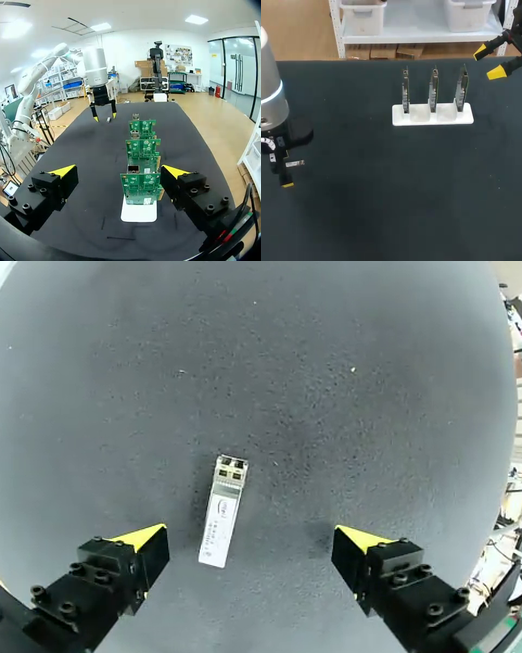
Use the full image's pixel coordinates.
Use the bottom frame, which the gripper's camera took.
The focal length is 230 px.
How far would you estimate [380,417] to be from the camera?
0.362 ft

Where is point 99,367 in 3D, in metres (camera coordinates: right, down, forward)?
(-0.095, -0.052, 0.103)

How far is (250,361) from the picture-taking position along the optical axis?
106 millimetres

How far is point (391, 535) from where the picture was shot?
0.117 m

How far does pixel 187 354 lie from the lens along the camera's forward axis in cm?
10.5

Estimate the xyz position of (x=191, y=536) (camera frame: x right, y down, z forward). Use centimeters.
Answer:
(-3.7, 4.3, 11.3)

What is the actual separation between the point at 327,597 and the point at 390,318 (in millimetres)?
175

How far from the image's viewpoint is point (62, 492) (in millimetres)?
108

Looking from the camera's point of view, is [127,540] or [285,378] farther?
[285,378]

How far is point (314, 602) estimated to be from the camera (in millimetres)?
119

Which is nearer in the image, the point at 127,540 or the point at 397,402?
the point at 127,540

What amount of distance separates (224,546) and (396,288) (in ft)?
0.633

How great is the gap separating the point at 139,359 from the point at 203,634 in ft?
0.594

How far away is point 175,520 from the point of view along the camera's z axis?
4.42 inches

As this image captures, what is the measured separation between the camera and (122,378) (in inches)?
4.11

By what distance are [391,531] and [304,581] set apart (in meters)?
0.059

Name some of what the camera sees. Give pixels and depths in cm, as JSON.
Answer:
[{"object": "dark speckled mat", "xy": [240, 343], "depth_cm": 10.5}, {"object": "optical module", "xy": [222, 528], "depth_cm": 10.5}]
